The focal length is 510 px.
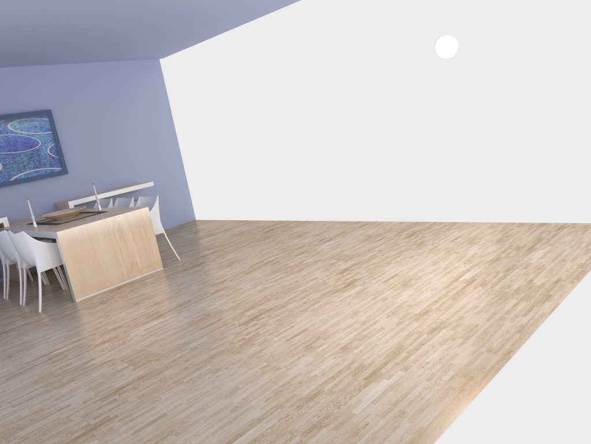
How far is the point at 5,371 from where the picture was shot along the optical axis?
3.62 metres

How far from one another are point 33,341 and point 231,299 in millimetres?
1617

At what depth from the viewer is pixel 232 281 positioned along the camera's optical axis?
4.74 metres

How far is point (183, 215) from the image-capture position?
8.62m

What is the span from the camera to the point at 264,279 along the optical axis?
4.63m

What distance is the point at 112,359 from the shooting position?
347 cm

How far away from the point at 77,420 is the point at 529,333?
2470 mm

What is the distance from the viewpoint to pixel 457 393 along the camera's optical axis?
234cm

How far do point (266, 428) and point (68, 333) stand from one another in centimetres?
251

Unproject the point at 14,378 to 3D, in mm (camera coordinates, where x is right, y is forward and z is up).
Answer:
(-1899, 3455, -1058)

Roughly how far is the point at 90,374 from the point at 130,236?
2.37 metres

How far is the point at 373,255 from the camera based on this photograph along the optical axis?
4740mm

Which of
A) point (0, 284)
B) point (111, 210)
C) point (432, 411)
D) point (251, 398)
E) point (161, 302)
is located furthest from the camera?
point (0, 284)

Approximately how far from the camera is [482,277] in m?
3.69

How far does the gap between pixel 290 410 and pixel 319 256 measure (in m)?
2.65

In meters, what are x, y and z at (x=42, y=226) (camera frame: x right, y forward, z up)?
(-2.78, 5.64, -0.05)

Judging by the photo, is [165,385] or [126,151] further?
[126,151]

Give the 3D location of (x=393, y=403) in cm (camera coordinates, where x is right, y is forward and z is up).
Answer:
(45, 235, -83)

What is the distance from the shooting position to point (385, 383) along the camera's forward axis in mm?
2536

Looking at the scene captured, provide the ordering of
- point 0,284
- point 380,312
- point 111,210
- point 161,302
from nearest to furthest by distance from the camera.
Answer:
1. point 380,312
2. point 161,302
3. point 111,210
4. point 0,284

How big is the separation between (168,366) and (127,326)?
1.03m

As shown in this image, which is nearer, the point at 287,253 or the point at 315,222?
the point at 287,253
